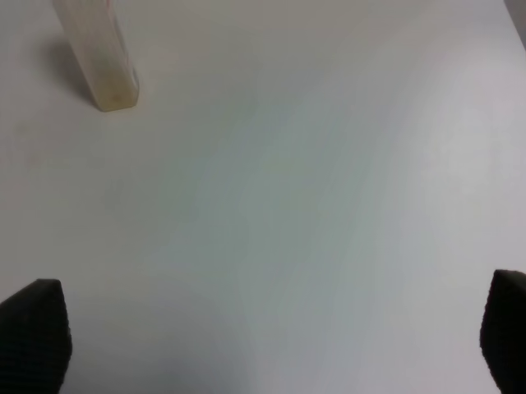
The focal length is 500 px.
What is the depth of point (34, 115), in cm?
47.0
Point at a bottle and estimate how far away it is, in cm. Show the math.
Pixel: (97, 57)
Opposite edges: (76, 60), (122, 40)
Span in the image = √((122 − 76)² + (60 − 40)²) = 50 px
True span ≈ 4.1 cm
Depth = focal length × true span ÷ span in the image = 500 × 4.1 ÷ 50 = 41.0 cm
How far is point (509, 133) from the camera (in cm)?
47.7
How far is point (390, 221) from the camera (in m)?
0.416
